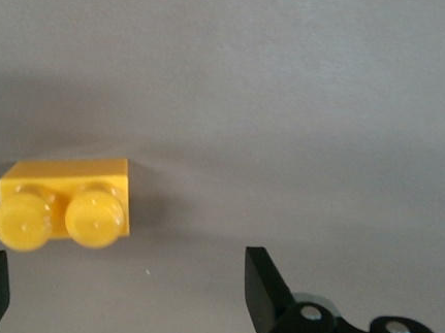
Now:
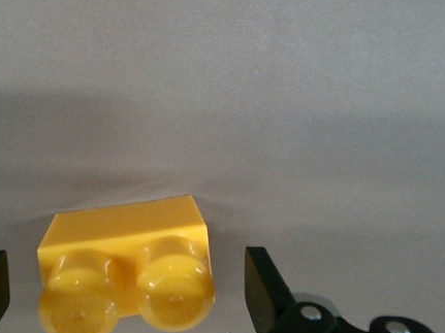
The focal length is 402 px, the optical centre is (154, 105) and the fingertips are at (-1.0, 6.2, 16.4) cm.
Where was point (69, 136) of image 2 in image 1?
[35, 101]
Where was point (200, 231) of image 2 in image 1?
[123, 180]
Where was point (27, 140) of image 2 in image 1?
[1, 101]
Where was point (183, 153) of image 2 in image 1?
[123, 124]
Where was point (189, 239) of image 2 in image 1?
[113, 185]
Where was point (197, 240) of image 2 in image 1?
[119, 187]
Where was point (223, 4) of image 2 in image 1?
[166, 11]
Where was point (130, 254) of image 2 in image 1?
[68, 191]
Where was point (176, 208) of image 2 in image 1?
[110, 164]
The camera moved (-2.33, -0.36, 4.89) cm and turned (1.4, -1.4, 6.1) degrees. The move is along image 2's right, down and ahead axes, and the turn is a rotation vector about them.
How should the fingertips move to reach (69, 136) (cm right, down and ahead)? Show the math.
Match in image 1: (35, 101)
Lens distortion: small
Without the rotation = (35, 101) rotated by (-1.4, 1.4, -6.1) degrees = (46, 123)
Disparity in x = 46 - 69 = -23 px
Pixels from centre = 46 - 154 = -108 px
Depth = (focal length · move right - pixels from centre · move ahead) / disparity = (402 · (-2.33) - (-108) · 4.89) / (-23) = (-936.66 - (-528.12)) / (-23) = -408.54 / (-23) = 17.8 cm
Right of the camera = (x - centre x) · depth / focal length = (69 - 154) · 17.8 / 402 = -3.8 cm
Down from the camera = (y - centre y) · depth / focal length = (136 - 105) · 17.8 / 402 = 1.4 cm
From the fingertips = (right, down, depth) - fingertips = (-3.8, 1.4, 17.8) - (-1.0, 6.2, 16.4) = (-2.8, -4.8, 1.4) cm
Would closing now pinch that exact spot? no
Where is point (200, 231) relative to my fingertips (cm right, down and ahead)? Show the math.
Match in image 1: (123, 180)
Lens distortion: small
Without the rotation = (123, 180) rotated by (-1.4, 1.4, -6.1) degrees = (141, 192)
Disparity in x = 141 - 200 = -59 px
Pixels from centre = 141 - 154 = -13 px
Depth = (focal length · move right - pixels from centre · move ahead) / disparity = (402 · (-2.33) - (-13) · 4.89) / (-59) = (-936.66 - (-63.57)) / (-59) = -873.09 / (-59) = 14.8 cm
Right of the camera = (x - centre x) · depth / focal length = (200 - 154) · 14.8 / 402 = 1.7 cm
Down from the camera = (y - centre y) · depth / focal length = (231 - 105) · 14.8 / 402 = 4.6 cm
From the fingertips = (right, down, depth) - fingertips = (1.7, 4.6, 14.8) - (-1.0, 6.2, 16.4) = (2.7, -1.6, -1.6) cm
Would closing now pinch that exact spot? maybe
